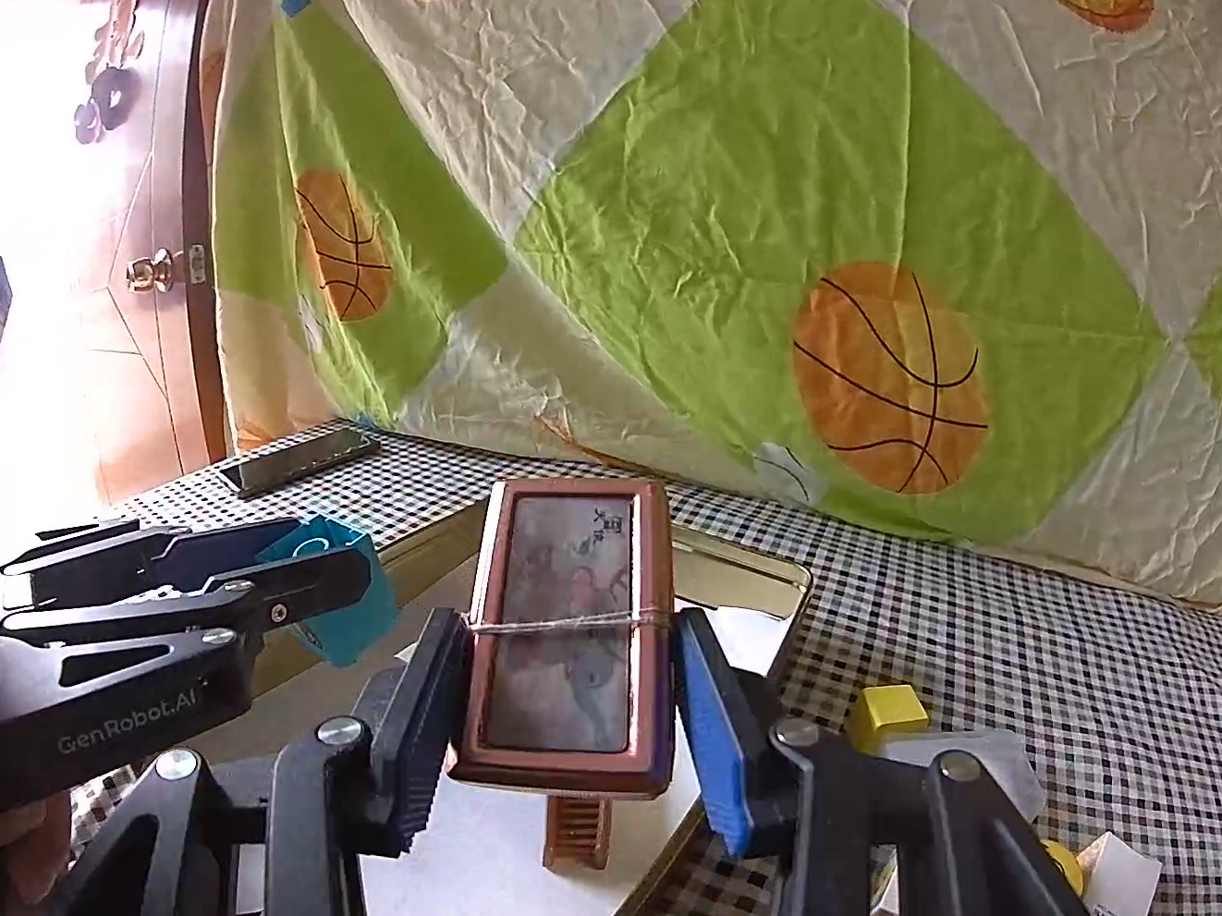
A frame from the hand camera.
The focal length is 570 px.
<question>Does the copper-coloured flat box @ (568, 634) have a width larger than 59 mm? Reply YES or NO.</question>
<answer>NO</answer>
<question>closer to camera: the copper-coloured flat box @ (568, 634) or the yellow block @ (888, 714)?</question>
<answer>the copper-coloured flat box</answer>
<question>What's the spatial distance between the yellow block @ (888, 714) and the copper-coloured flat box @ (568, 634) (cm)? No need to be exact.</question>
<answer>about 19 cm</answer>
